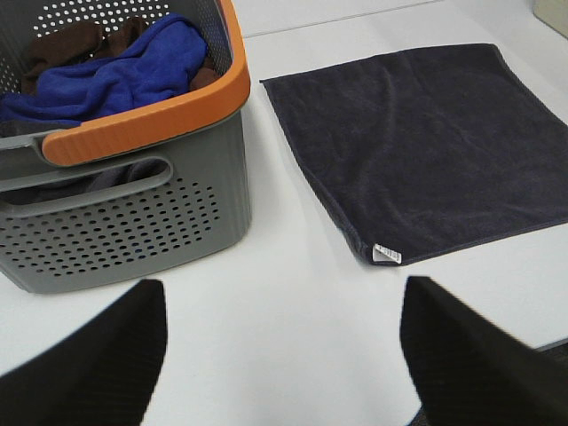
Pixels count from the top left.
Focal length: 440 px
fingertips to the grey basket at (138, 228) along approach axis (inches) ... 9.0
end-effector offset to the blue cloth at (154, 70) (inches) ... 5.5 left, 1.0 up, 16.6 forward
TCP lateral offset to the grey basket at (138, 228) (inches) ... 4.5 left
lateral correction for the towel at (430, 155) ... right
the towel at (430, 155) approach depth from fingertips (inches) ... 15.5
